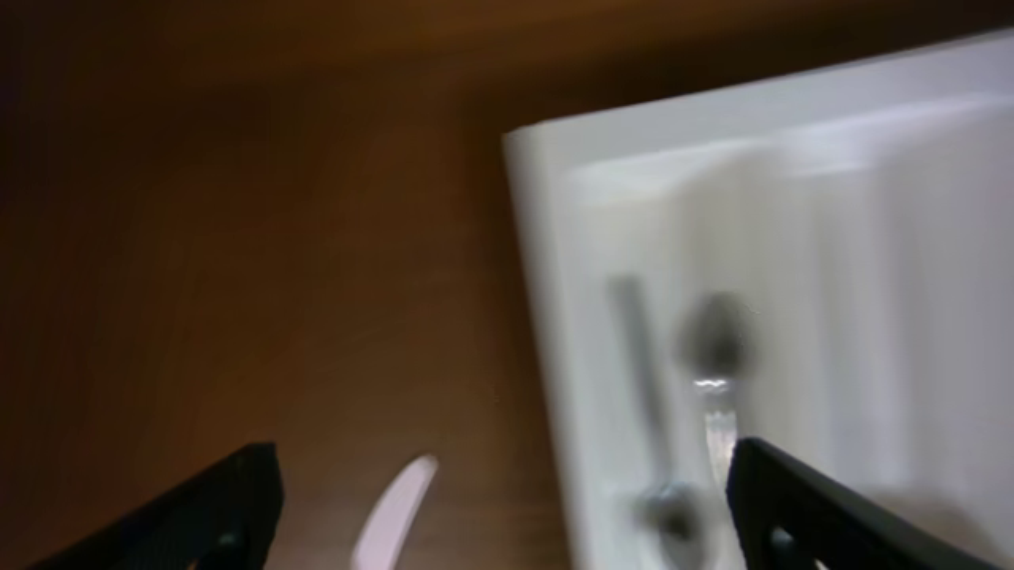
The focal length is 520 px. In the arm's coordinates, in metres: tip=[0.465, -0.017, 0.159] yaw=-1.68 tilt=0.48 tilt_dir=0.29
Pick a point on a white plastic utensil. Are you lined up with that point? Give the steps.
White plastic utensil: at (377, 547)
Where the gripper would land: (562, 364)
Offset right in the picture ≈ -0.104 m
Offset up in the picture ≈ -0.114 m
Picture right, in the arm's axes = (cos(yaw), sin(yaw)) = (cos(-1.68), sin(-1.68)) = (-0.109, -0.994)
Picture up, in the arm's axes = (-sin(yaw), cos(yaw)) = (0.994, -0.109)
Move = offset right · picture right + offset up · picture up = -0.104 · (-0.109, -0.994) + (-0.114) · (0.994, -0.109) = (-0.102, 0.116) m
Goal = tip + move = (0.465, -0.017) + (-0.102, 0.116) = (0.363, 0.099) m
Length of the move = √((-0.102)² + 0.116²) = 0.154 m
Lined up (within 0.02 m)? 0.154 ≥ 0.02, so no
